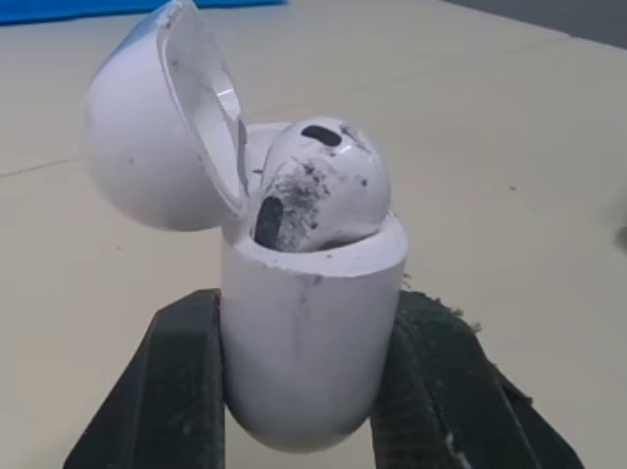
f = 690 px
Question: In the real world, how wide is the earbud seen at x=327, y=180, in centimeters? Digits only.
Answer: 1.4

